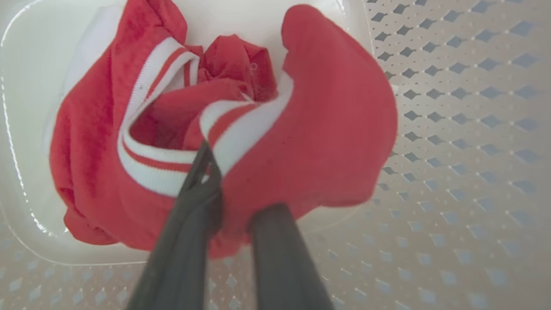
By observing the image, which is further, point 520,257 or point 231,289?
point 231,289

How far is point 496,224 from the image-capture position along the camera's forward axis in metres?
0.152

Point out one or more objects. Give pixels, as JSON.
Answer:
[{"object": "clothes", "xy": [330, 125]}]

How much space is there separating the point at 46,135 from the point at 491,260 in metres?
0.261

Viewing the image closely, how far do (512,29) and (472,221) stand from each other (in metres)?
0.087

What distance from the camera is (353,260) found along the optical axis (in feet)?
0.642

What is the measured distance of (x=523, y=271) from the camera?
137 millimetres

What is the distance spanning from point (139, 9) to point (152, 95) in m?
0.051

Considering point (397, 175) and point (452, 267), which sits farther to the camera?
point (397, 175)

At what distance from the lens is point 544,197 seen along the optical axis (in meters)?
0.134

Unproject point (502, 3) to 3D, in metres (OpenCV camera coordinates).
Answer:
(0.093, -0.062, 0.132)

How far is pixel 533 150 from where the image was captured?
137 mm

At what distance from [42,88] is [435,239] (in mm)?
260

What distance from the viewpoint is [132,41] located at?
159 millimetres

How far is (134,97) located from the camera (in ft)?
0.494

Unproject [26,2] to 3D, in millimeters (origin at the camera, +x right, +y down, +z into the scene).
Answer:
(-162, -98, 177)

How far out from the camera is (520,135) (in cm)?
14.1
